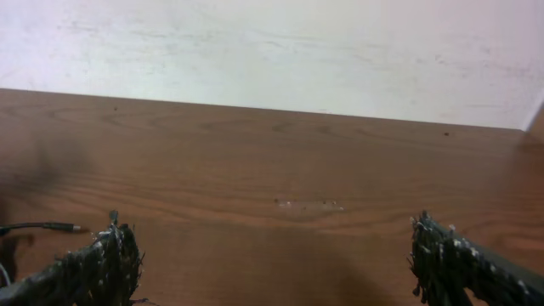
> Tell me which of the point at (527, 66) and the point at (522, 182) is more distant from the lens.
the point at (527, 66)
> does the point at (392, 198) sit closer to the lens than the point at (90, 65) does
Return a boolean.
true
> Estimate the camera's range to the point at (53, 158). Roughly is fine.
about 41 cm
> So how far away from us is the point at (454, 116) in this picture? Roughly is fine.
about 61 cm
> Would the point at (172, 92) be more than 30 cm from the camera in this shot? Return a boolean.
true
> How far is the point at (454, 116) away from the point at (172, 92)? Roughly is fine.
about 62 cm
